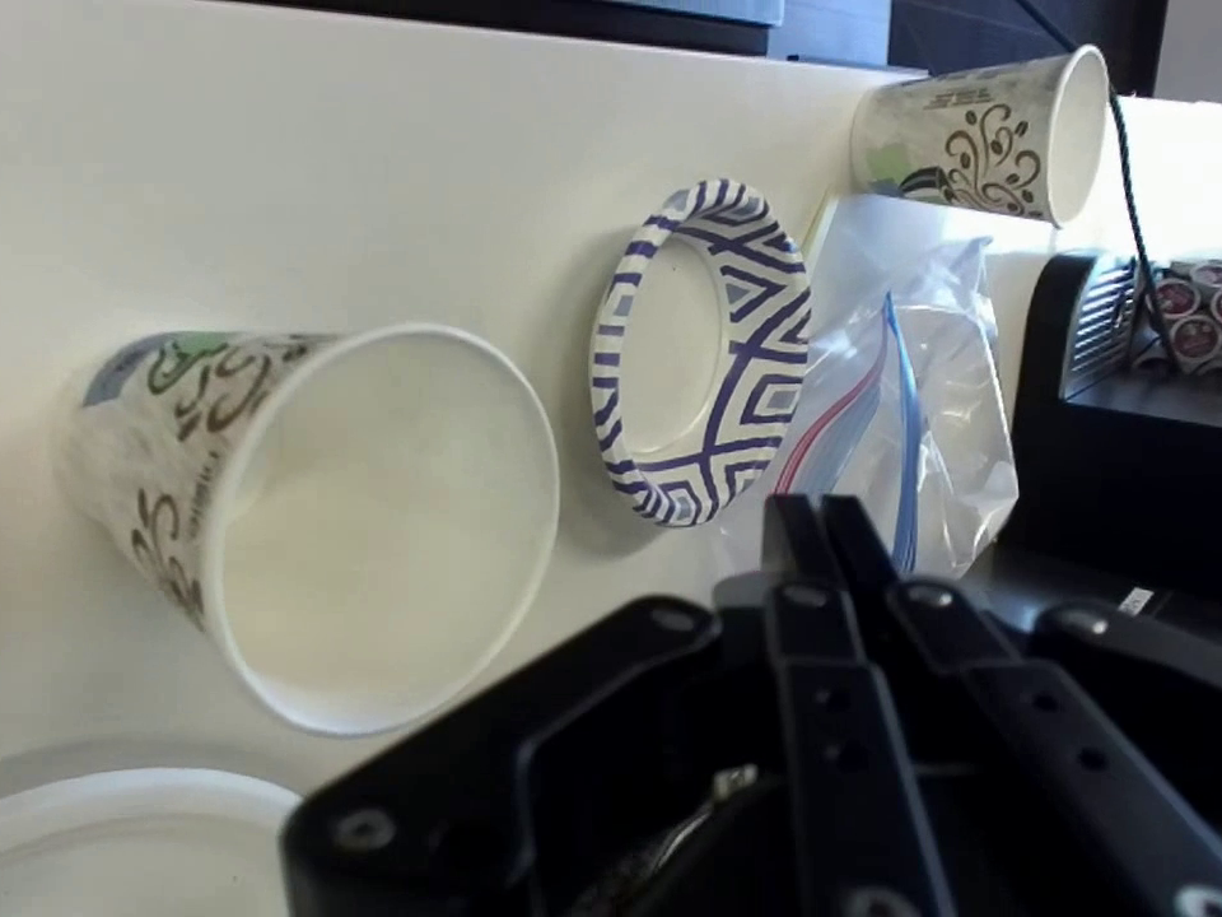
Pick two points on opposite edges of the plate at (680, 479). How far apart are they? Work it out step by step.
Physical span: about 14.6 cm
Edges: (665, 525), (731, 182)
Span in pixels = sqrt((731 - 665)^2 + (525 - 182)^2) = 349 px
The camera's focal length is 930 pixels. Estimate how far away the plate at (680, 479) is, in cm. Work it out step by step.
Distance = focal length * physical span / span in pixels = 930 * 14.6 / 349 = 38.9 cm
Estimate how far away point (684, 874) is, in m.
0.083
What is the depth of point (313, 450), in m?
0.282
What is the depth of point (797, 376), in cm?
45.8
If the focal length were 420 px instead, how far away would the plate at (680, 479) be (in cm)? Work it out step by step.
Distance = focal length * physical span / span in pixels = 420 * 14.6 / 349 = 17.6 cm
